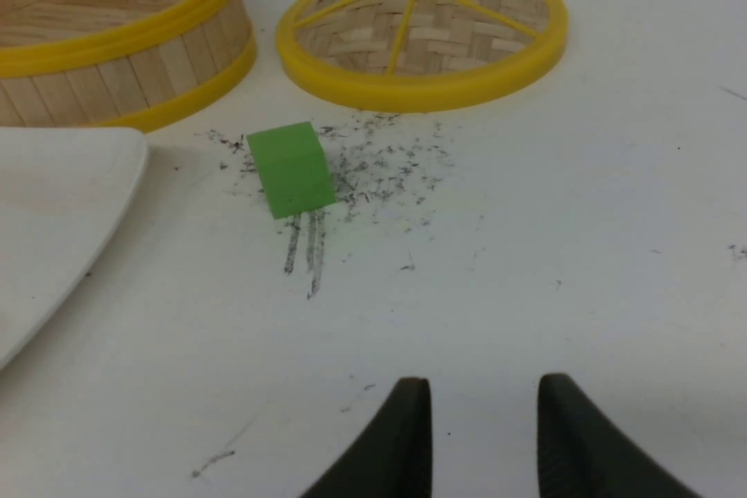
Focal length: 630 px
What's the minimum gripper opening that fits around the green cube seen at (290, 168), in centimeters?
Around 3.5 cm
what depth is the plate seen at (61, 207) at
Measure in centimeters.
Around 34.5 cm
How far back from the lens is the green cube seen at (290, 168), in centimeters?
Around 32.4 cm
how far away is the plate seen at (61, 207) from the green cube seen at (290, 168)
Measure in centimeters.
Around 13.3 cm
